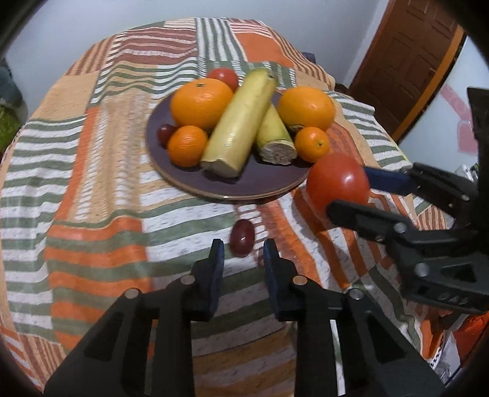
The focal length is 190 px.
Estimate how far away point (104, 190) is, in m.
0.141
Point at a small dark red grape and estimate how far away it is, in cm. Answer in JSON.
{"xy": [167, 130], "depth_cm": 15.6}
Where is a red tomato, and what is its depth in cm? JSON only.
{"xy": [336, 177], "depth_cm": 10.8}
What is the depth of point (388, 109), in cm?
131.0
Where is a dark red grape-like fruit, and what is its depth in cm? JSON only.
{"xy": [241, 239], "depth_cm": 12.6}
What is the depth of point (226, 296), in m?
0.112
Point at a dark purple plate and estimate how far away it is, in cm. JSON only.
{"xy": [260, 180], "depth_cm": 17.0}
